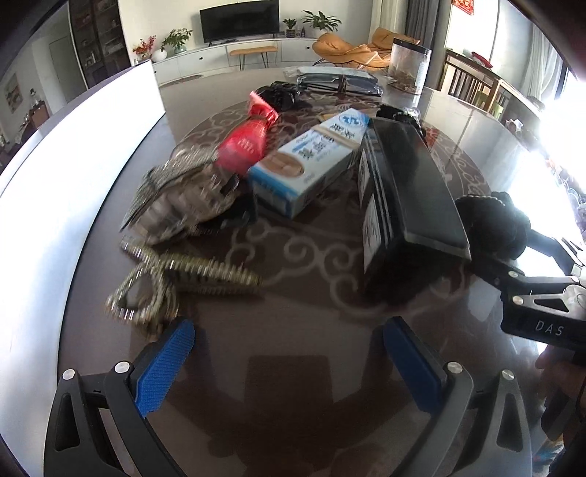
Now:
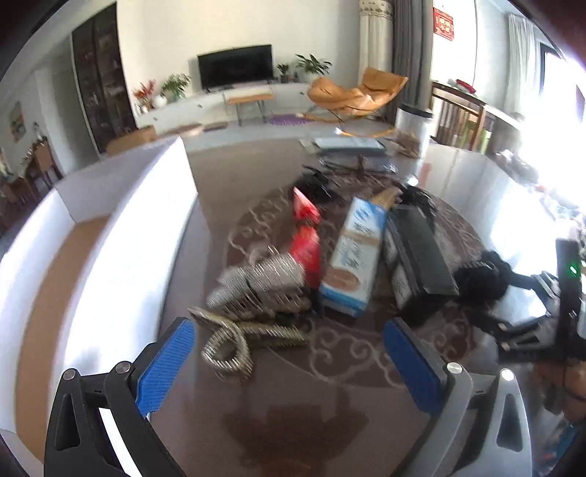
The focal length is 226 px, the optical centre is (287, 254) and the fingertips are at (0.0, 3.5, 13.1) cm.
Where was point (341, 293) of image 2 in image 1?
[273, 177]
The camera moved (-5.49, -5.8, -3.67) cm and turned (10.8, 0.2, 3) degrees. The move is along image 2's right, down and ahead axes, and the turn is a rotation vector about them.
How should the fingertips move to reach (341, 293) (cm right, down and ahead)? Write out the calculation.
Match in image 1: (273, 177)
Lens distortion: small
With the camera's turn undone = (273, 177) rotated by (-10.8, -0.2, -3) degrees = (270, 223)
Parallax in x = 270 − 341 = -71 px
Pixels from centre = 270 − 287 = -17 px
Depth = (focal length × move right − pixels from centre × move ahead) ÷ parallax = (226 × (-5.49) − (-17) × (-3.67)) ÷ (-71) = (-1240.74 − 62.39) ÷ (-71) = -1303.13 ÷ (-71) = 18.4 cm
Right of the camera = (x − centre x) × depth ÷ focal length = (341 − 287) × 18.4 ÷ 226 = 4.4 cm
Down from the camera = (y − centre y) × depth ÷ focal length = (293 − 254) × 18.4 ÷ 226 = 3.2 cm
From the fingertips = (right, down, depth) − fingertips = (4.4, 3.2, 18.4) − (0.0, 3.5, 13.1) = (4.4, -0.3, 5.3) cm
Is that point where the fingertips would close? no
